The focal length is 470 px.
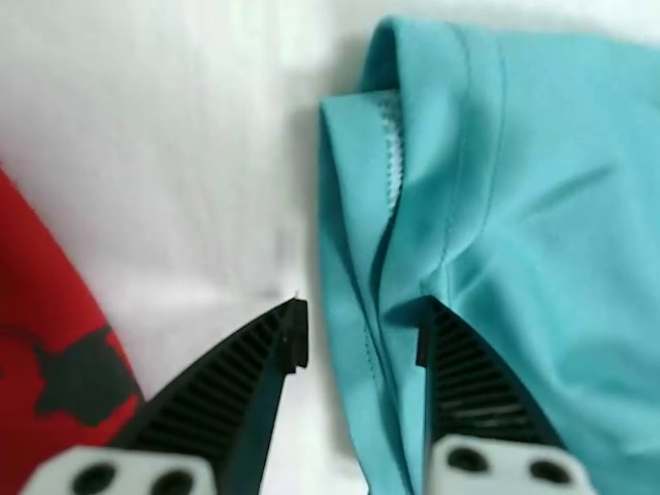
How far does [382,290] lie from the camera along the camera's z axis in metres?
0.124

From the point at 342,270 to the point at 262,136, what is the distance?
41mm

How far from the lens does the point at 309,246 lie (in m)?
0.129

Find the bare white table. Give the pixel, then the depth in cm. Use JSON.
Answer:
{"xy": [156, 124], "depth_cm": 10.9}

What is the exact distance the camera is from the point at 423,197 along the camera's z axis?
0.380 ft

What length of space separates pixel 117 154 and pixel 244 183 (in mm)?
31

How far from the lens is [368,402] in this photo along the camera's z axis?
5.53 inches

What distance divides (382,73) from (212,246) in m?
0.061

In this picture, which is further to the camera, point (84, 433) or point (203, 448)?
point (84, 433)

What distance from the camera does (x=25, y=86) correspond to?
0.103 metres

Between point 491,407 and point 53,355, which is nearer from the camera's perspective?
point 491,407

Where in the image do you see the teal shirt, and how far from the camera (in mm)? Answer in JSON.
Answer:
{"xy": [516, 206], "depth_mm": 119}

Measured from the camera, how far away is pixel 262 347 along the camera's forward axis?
10.7 centimetres

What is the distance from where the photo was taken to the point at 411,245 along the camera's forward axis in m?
0.120

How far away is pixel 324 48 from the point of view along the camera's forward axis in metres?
0.105

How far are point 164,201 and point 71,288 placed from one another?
3.1 centimetres

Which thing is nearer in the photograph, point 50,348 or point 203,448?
point 203,448

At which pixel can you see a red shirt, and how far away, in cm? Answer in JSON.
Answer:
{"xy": [52, 330], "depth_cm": 11.5}

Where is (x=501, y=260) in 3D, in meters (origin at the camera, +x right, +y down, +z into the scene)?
(0.049, 0.005, 0.126)

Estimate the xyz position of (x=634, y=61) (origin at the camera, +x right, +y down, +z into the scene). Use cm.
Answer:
(7.4, -4.2, 10.9)
